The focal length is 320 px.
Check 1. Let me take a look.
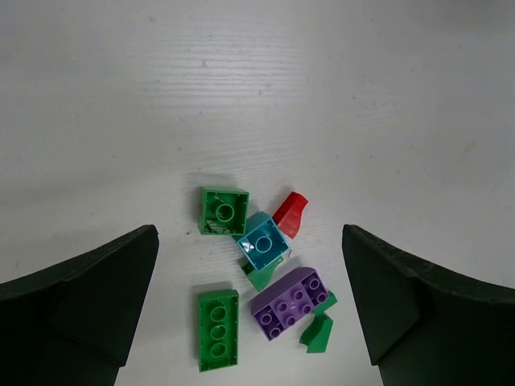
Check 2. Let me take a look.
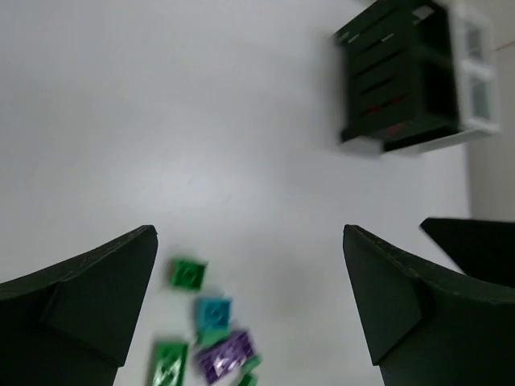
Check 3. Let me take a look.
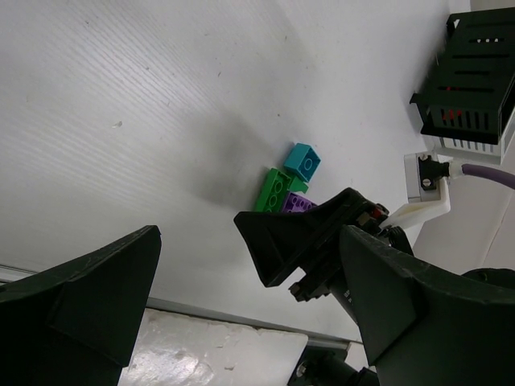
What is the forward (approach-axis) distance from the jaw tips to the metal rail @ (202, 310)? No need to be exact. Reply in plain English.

About 37 millimeters along the axis.

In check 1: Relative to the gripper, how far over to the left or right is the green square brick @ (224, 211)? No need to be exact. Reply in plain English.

Roughly 19 millimeters left.

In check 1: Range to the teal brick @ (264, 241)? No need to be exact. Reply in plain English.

Looks like 240 millimeters.

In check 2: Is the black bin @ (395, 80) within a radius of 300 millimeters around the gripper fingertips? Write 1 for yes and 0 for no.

0

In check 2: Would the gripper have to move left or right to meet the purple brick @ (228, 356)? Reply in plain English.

Left!

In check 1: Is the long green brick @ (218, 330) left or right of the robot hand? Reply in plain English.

Left for the long green brick @ (218, 330).

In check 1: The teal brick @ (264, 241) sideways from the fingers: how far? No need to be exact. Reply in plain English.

It comes to 10 millimeters right.

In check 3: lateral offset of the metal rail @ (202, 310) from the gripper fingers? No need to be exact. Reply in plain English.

Around 55 millimeters left.

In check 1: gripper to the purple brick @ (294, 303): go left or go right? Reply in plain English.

That's right.

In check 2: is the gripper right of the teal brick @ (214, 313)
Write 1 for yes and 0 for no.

1

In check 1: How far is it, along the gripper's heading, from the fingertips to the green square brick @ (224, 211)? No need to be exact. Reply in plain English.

Approx. 53 millimeters.

